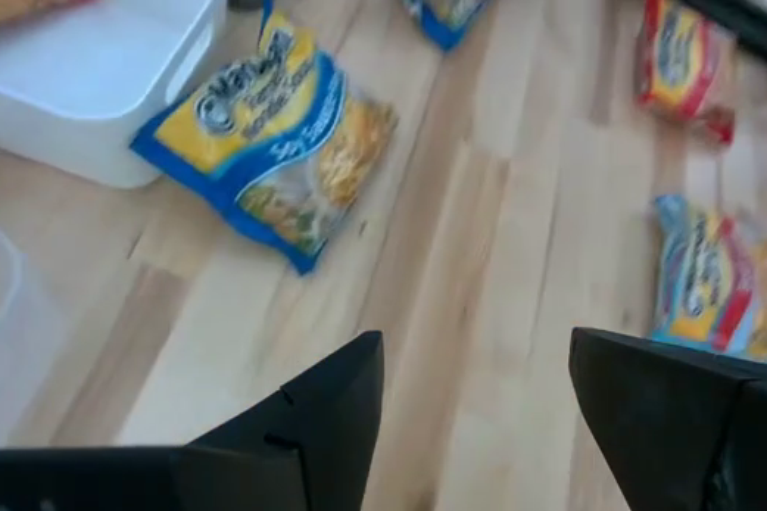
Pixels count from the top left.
Is the statement 'the blue Maruchan noodle packet @ [273, 140] is to the left of the gripper, as the camera sees it' false or true?
=> true
Would an arrow drawn from the gripper pointing away from the blue Maruchan noodle packet @ [273, 140] aim to the right or left?
=> right
